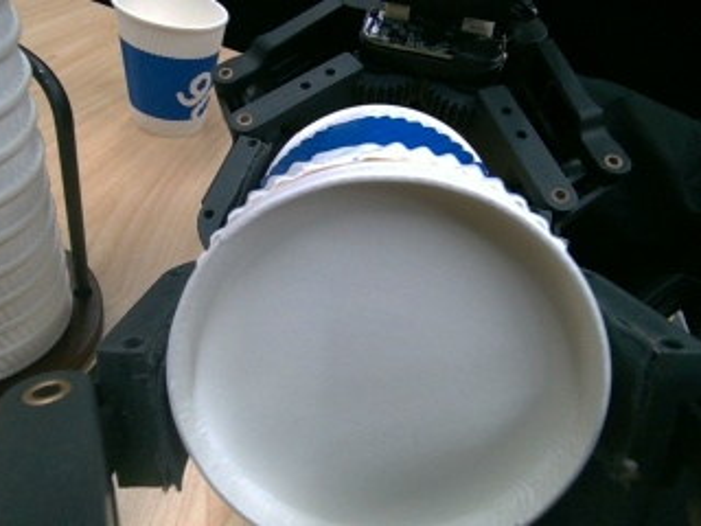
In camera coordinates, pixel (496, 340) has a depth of 7.3 centimeters.
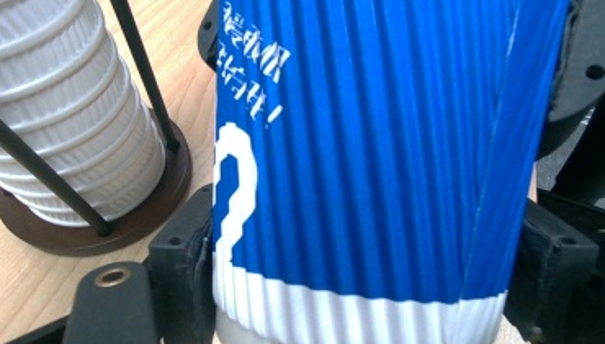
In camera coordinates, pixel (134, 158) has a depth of 18.6 centimeters.
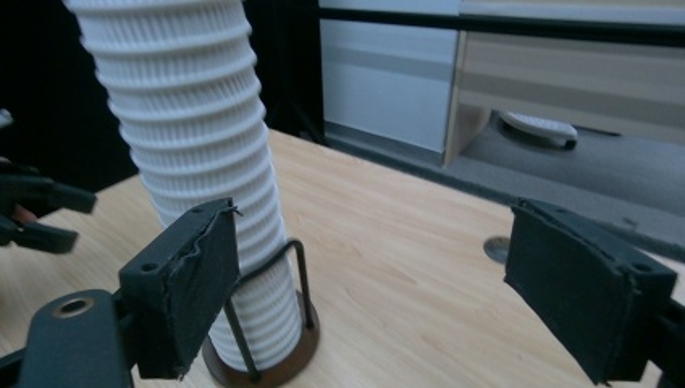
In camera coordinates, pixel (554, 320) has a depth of 7.9 centimeters.
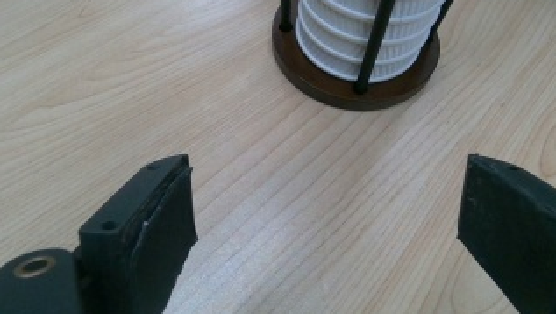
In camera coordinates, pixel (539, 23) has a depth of 27.0 centimeters.
